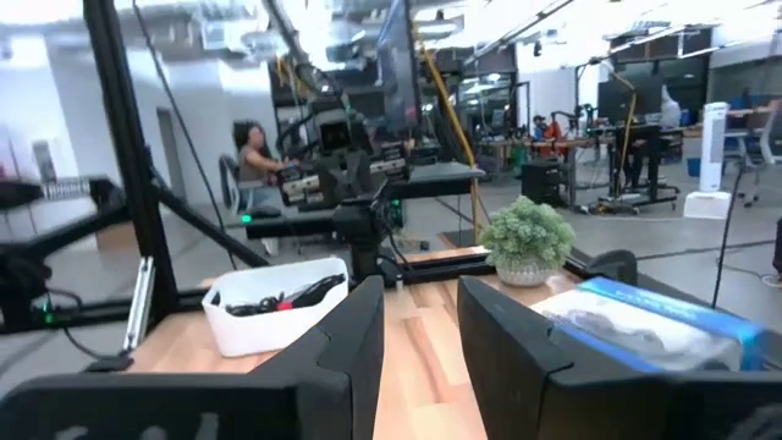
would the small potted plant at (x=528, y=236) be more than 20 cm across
no
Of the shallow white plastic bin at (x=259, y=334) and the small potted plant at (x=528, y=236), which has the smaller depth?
the shallow white plastic bin
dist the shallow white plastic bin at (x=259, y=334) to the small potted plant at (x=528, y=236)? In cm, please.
41.7 cm
